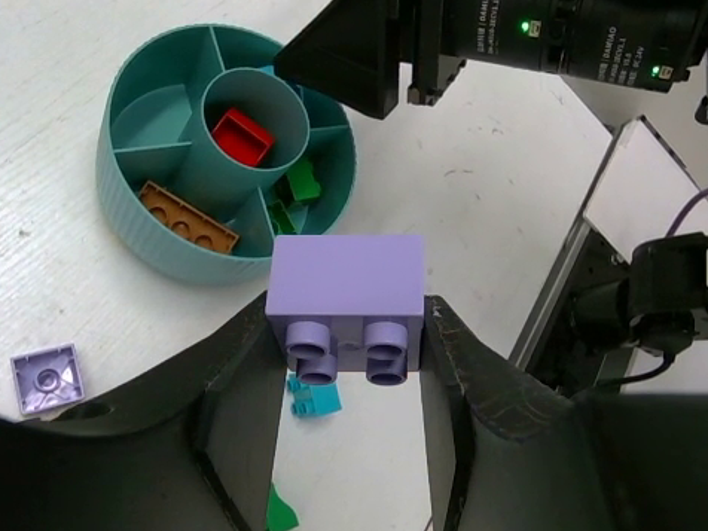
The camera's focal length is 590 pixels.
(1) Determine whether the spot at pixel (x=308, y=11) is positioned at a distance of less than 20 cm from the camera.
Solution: no
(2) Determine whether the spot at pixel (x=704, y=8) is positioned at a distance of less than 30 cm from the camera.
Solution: yes
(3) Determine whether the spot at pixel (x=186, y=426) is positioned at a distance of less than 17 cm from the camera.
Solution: yes
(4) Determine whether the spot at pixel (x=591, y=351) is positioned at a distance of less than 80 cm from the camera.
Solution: yes
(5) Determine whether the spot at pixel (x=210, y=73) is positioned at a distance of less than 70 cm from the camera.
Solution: yes
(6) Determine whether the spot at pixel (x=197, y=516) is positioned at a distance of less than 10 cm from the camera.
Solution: yes
